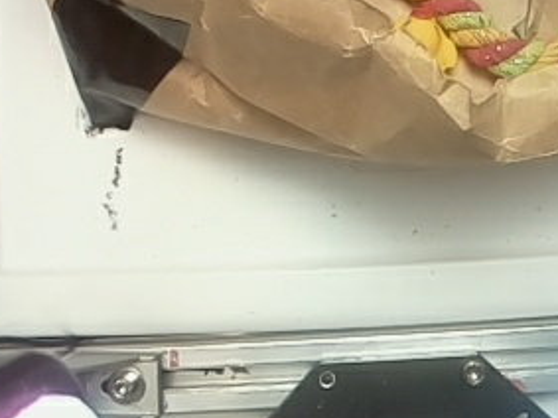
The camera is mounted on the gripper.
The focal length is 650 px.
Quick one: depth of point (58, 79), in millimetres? 301 mm
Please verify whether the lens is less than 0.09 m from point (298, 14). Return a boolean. false
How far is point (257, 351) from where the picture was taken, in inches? 11.5 in
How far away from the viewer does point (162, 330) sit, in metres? 0.298 m
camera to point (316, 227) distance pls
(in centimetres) 29.3 cm
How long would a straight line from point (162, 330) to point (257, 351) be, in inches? 1.7 in
